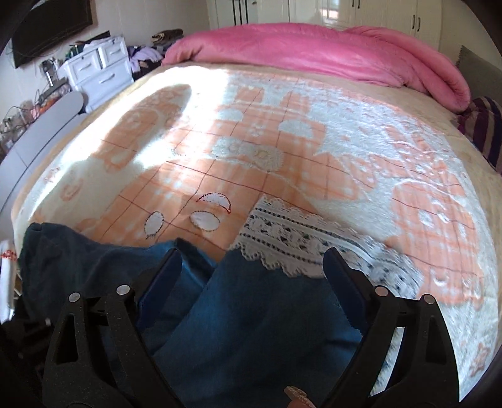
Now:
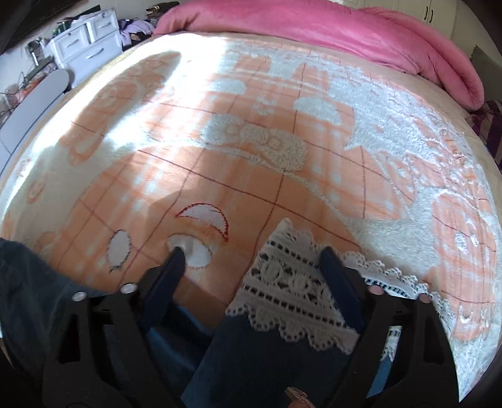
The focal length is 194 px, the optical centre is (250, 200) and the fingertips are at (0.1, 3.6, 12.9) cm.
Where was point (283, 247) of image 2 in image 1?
[263, 209]
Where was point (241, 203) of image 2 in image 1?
[239, 191]
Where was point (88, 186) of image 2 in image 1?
[125, 186]
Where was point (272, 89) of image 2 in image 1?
[263, 116]
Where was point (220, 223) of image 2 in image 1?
[225, 203]
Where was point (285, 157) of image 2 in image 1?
[269, 163]
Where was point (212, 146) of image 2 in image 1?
[220, 158]
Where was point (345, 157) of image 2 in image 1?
[314, 160]
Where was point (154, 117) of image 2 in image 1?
[176, 139]
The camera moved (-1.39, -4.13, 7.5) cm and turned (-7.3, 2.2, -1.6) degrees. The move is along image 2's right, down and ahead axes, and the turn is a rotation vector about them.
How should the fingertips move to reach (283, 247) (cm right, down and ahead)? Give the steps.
Same point in image 1: (263, 209)
Lens distortion: small
Corrected for the turn = (263, 209) rotated by (7.3, -2.2, 1.6) degrees = (256, 185)
Parallax in y = 185 - 247 = -62 px
Pixels from centre = 185 - 200 = -15 px
Depth = (focal length * move down - pixels from centre * move ahead) / parallax = (194 * (-4.13) - (-15) * 7.5) / (-62) = (-801.22 - (-112.5)) / (-62) = -688.72 / (-62) = 11.1 cm
Right of the camera = (x - centre x) * depth / focal length = (283 - 250) * 11.1 / 194 = 1.9 cm
Down from the camera = (y - centre y) * depth / focal length = (247 - 200) * 11.1 / 194 = 2.7 cm
Offset = (right, down, depth) - fingertips = (1.9, 2.7, 11.1) - (0.1, 3.6, 12.9) = (1.8, -0.9, -1.8) cm
If I closed now, would that point be between the fingertips? maybe
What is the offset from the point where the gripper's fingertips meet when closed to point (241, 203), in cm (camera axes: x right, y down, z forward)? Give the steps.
Same point in image 1: (239, 191)
Lens distortion: small
Corrected for the turn = (239, 191) rotated by (7.3, -2.2, 1.6) degrees = (232, 165)
Parallax in y = 165 - 203 = -38 px
Pixels from centre = 165 - 200 = -35 px
Depth = (focal length * move down - pixels from centre * move ahead) / parallax = (194 * (-4.13) - (-35) * 7.5) / (-38) = (-801.22 - (-262.5)) / (-38) = -538.72 / (-38) = 14.2 cm
Right of the camera = (x - centre x) * depth / focal length = (241 - 250) * 14.2 / 194 = -0.7 cm
Down from the camera = (y - centre y) * depth / focal length = (203 - 200) * 14.2 / 194 = 0.2 cm
Offset = (right, down, depth) - fingertips = (-0.7, 0.2, 14.2) - (0.1, 3.6, 12.9) = (-0.8, -3.4, 1.3) cm
If I closed now, would that point be between the fingertips? no
